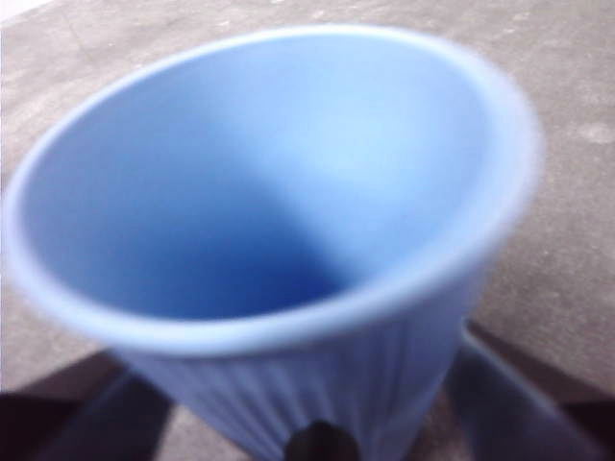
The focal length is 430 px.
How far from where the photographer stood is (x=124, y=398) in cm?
8.9

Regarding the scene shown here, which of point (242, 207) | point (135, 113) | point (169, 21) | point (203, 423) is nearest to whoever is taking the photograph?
point (135, 113)

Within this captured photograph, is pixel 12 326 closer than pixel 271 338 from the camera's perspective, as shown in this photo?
No

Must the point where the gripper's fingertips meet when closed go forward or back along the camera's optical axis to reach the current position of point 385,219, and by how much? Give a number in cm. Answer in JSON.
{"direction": "back", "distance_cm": 2.4}

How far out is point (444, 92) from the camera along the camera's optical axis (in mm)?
80

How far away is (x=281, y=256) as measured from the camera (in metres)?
0.13

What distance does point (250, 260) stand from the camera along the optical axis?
12.6 cm

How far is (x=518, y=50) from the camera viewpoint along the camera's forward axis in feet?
0.96

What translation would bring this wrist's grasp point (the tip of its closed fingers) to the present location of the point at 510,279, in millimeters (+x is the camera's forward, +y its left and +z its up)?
(34, -75, 7)

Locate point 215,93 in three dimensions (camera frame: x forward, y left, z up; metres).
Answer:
(0.104, 0.024, 0.033)

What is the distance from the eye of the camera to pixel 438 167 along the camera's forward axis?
8.5 centimetres

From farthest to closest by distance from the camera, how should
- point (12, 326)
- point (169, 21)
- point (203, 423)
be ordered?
point (169, 21), point (12, 326), point (203, 423)

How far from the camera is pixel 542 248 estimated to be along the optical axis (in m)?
0.17

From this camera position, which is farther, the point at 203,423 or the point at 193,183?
the point at 203,423

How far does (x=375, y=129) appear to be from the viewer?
0.10 metres

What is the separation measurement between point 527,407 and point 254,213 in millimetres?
79

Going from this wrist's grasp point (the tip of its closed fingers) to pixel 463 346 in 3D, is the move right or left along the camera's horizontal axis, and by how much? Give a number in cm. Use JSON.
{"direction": "right", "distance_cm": 3.7}

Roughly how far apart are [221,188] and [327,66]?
0.133 feet

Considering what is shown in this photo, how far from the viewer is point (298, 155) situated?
11.5cm

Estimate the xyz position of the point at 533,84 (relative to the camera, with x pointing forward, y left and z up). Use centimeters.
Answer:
(26.2, -13.2, 8.8)

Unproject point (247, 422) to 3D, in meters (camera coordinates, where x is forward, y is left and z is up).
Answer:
(0.072, 0.011, -0.032)

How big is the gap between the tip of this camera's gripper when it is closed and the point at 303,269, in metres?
0.01

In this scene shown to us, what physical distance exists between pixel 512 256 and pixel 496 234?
136mm

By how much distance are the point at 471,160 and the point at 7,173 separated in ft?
1.08

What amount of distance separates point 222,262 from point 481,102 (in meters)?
0.08

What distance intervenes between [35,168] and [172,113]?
34 mm

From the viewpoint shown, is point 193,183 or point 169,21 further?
point 169,21
